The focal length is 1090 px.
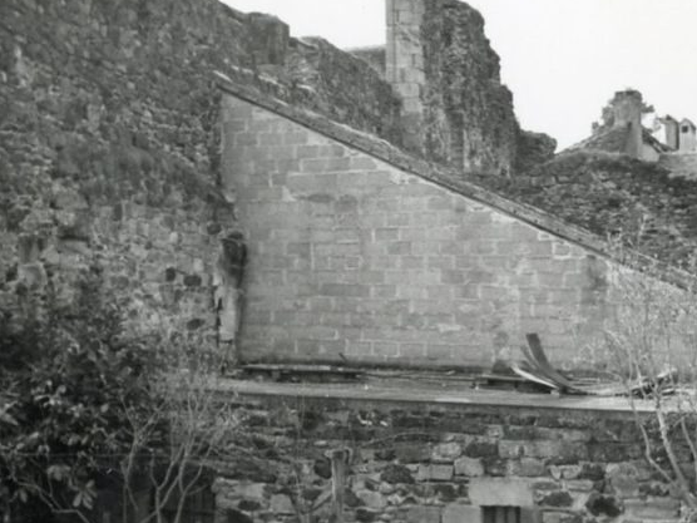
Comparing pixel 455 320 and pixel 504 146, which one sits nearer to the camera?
pixel 455 320

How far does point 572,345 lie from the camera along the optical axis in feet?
37.4

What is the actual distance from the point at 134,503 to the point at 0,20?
4594 millimetres

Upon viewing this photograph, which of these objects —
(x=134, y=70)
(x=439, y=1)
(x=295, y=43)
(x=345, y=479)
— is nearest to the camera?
(x=345, y=479)

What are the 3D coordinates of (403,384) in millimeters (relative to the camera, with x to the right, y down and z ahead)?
(584, 1311, 11547)

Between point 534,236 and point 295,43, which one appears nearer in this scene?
point 534,236

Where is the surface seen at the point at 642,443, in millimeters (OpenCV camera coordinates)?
(2576, 1591, 9388)

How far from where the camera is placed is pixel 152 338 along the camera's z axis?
11572 millimetres

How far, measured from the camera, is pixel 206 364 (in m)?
11.7

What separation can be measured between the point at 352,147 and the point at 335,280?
5.07 ft

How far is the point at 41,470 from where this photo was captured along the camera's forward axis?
384 inches

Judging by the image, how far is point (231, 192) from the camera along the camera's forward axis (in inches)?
520

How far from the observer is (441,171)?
45.5 ft

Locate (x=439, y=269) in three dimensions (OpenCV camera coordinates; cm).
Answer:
(101, 8, 1206)

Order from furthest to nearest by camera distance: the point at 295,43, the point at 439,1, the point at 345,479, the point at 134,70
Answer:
the point at 439,1
the point at 295,43
the point at 134,70
the point at 345,479

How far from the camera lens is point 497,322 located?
11.8 m

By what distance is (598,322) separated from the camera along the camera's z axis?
1122 cm

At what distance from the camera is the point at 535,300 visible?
37.9ft

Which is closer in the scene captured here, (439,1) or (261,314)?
(261,314)

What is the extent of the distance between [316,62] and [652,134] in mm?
20794

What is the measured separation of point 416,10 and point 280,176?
1002 cm

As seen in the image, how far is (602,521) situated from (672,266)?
10.4 ft

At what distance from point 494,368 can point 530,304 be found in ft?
2.59
